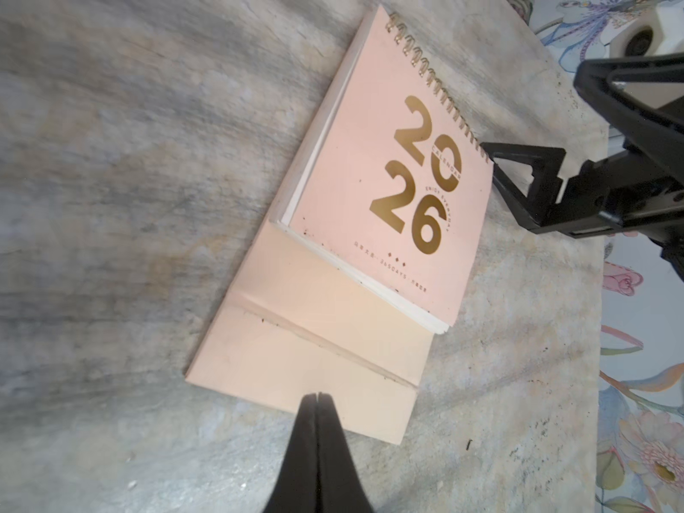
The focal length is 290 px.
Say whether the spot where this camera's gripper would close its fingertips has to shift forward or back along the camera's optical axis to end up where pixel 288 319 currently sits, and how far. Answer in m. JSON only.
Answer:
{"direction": "forward", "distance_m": 0.046}

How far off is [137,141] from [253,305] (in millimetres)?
78

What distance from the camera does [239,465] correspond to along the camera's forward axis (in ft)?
0.44

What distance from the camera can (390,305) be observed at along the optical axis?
18.4 cm

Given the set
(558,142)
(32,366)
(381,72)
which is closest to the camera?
(32,366)

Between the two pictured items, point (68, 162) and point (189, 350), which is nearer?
point (68, 162)

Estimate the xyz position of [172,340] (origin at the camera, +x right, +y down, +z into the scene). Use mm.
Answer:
(-70, 32, 114)

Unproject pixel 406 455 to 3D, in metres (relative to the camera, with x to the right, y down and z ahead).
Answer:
(0.044, 0.130, 0.207)

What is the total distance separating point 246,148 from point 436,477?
0.26 metres

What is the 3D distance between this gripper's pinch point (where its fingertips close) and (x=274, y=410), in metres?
0.06

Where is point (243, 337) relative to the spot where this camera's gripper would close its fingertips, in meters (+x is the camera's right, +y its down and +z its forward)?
(-0.038, -0.014, 0.034)

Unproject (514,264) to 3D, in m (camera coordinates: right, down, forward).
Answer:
(0.172, 0.007, 0.305)

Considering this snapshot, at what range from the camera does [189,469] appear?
0.12 metres

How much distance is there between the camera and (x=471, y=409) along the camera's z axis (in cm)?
25.9

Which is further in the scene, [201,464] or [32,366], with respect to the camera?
[201,464]

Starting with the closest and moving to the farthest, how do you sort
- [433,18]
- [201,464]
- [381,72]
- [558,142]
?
[201,464] < [381,72] < [433,18] < [558,142]

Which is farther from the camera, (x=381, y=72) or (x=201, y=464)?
(x=381, y=72)

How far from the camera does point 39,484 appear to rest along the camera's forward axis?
0.295 feet

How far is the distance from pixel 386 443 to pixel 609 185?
0.22 metres

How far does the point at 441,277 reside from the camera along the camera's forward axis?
0.20 m

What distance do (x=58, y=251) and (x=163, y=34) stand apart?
0.286 ft

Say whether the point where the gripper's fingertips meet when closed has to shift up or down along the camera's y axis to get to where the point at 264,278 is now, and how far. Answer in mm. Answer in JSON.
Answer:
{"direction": "up", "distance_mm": 39}

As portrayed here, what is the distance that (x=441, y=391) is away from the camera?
23.1 centimetres

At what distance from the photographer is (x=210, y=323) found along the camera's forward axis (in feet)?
0.40

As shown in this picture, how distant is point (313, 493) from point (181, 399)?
0.274 ft

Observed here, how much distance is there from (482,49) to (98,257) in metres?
0.32

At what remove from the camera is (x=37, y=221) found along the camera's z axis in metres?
0.09
